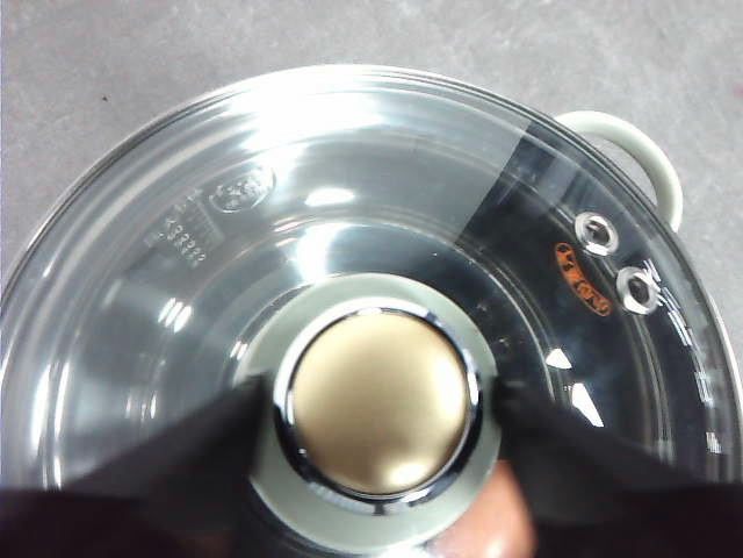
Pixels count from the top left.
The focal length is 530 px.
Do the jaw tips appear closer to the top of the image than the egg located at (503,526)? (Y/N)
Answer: Y
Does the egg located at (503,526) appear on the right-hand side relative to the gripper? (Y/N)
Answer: Y
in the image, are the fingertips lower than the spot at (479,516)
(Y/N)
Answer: N
